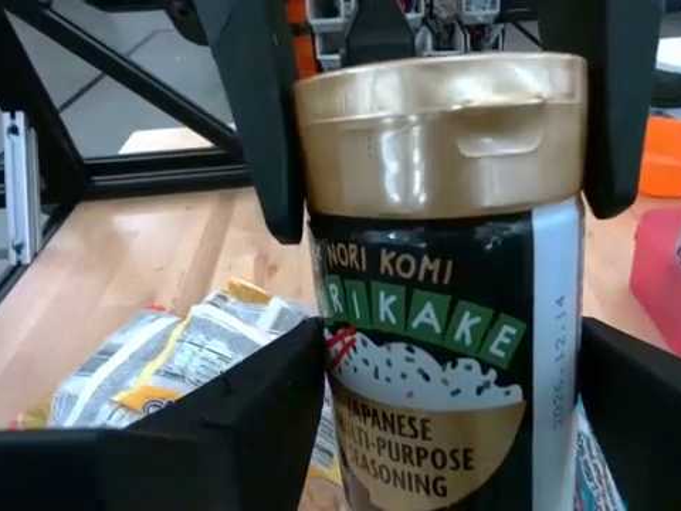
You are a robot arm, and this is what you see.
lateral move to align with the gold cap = 0.004 metres left
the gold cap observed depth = 0.068 metres
